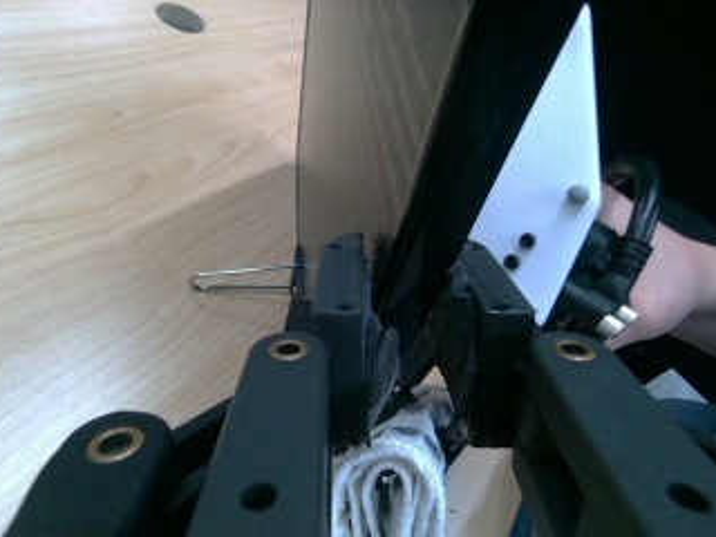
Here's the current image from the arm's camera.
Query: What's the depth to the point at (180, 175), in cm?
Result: Approx. 36.6 cm
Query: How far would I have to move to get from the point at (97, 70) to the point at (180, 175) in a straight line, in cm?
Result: Approx. 12.3 cm
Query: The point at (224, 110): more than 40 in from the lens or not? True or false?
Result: False
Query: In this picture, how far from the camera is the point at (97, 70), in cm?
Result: Approx. 39.1 cm
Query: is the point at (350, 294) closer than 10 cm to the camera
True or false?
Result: True
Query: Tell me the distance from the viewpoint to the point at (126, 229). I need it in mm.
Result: Approx. 317 mm
